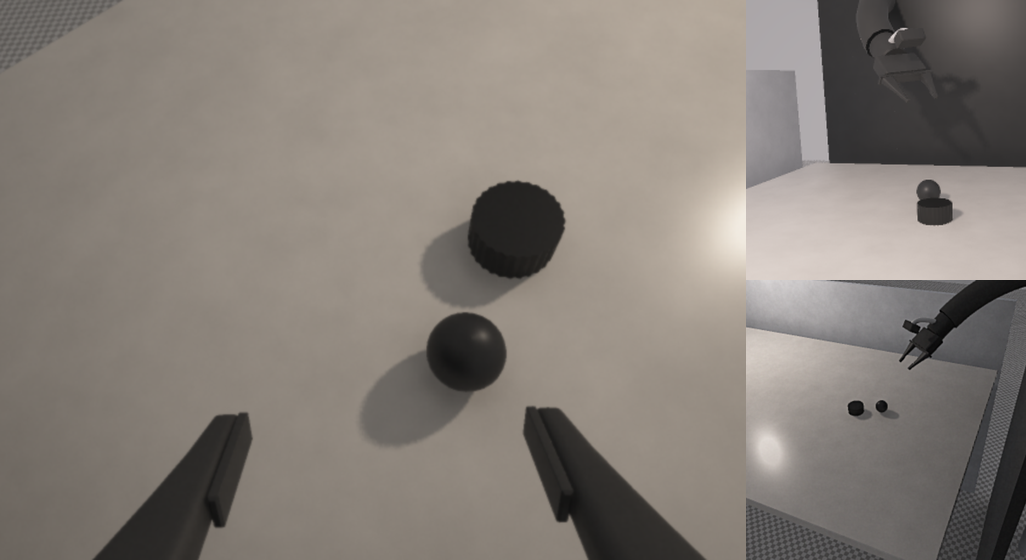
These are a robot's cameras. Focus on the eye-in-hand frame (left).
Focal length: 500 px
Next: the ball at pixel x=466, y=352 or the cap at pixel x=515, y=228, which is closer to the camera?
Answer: the ball
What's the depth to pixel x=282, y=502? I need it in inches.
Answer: 10.5 in
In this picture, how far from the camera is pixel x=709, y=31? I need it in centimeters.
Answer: 39.3 cm
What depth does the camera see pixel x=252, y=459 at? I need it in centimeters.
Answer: 27.7 cm
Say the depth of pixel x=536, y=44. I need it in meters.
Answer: 0.404 m
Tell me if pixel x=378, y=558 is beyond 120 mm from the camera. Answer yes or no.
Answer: yes
